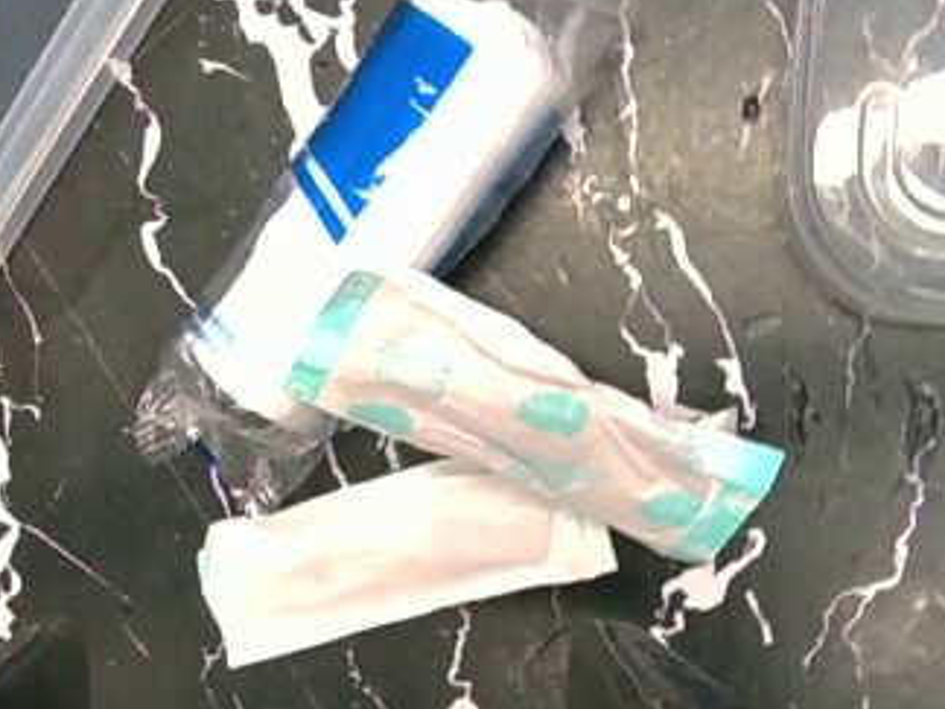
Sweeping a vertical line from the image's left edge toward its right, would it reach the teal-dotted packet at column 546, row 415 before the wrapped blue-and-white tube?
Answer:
no
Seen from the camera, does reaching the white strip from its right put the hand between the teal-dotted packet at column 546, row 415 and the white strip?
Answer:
yes
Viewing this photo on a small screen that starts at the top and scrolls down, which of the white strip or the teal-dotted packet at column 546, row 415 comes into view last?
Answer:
the white strip
